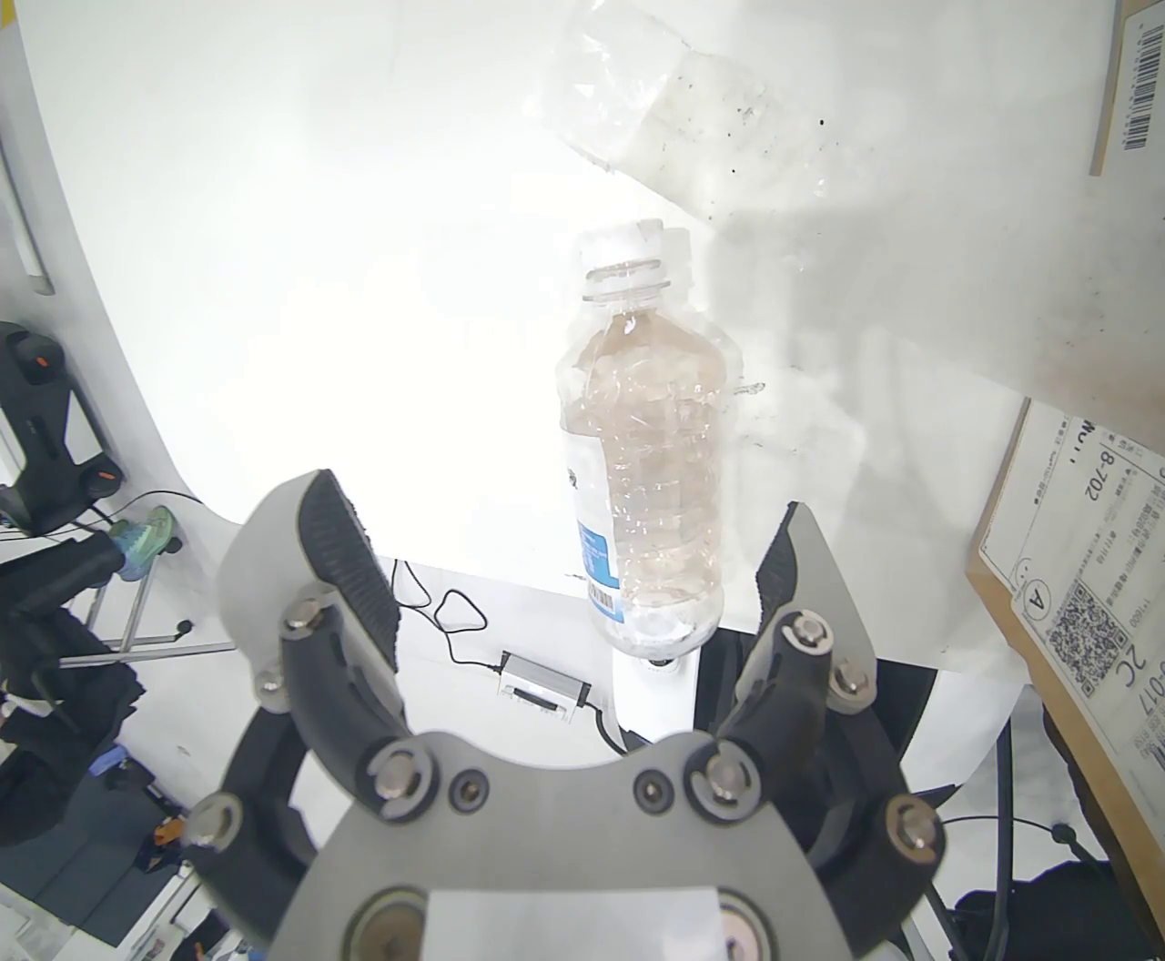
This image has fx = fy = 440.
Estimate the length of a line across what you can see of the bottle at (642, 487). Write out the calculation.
Real span: about 18.7 cm
Opposite edges: (642, 221), (642, 657)
Span in the image = 657 - 221 = 436 px
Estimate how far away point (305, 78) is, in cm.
18.0
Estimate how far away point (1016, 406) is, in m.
0.165
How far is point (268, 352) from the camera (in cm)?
26.2
